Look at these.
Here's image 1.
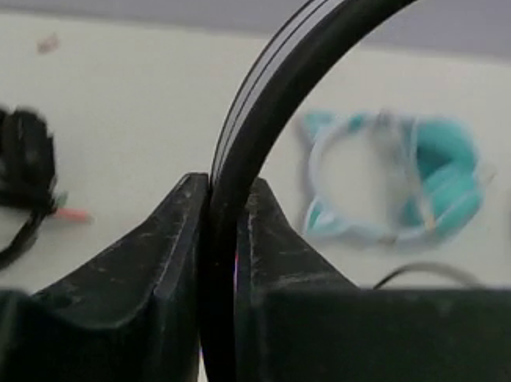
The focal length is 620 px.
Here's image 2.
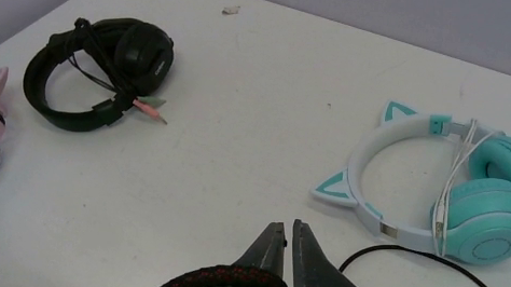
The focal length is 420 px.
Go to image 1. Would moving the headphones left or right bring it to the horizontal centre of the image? left
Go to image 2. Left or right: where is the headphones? left
